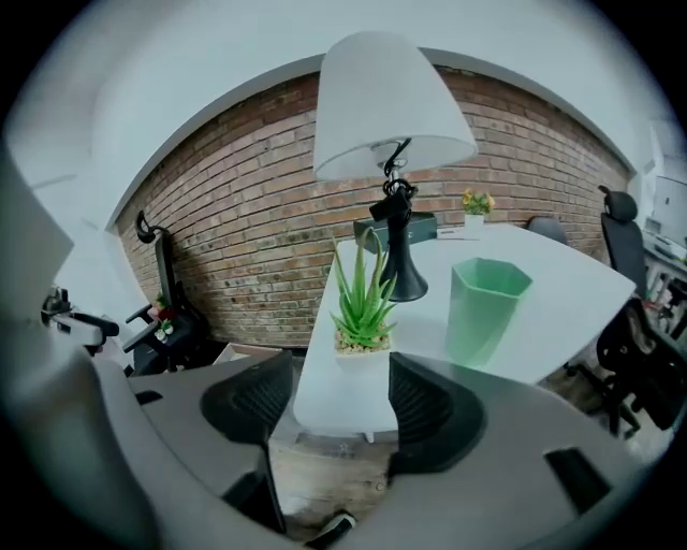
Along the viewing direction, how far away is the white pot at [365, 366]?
The depth is 16.6 centimeters.
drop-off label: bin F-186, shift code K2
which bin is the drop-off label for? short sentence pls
The drop-off label is for bin F-186.
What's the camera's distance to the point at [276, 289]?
Roughly 84.8 centimeters from the viewpoint.
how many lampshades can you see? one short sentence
There is one lampshade.
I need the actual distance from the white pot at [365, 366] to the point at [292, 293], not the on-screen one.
I'd say 74.3 centimeters.
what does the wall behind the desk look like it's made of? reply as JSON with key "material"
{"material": "brick"}
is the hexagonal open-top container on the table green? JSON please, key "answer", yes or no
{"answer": "yes"}
